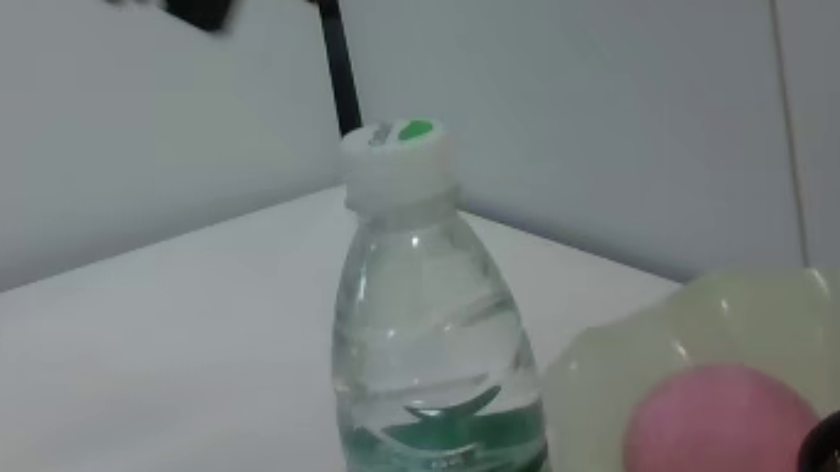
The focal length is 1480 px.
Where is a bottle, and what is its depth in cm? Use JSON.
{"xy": [433, 357], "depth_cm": 41.1}
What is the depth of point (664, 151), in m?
0.74
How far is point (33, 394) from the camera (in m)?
0.76
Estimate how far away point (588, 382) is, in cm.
53.9
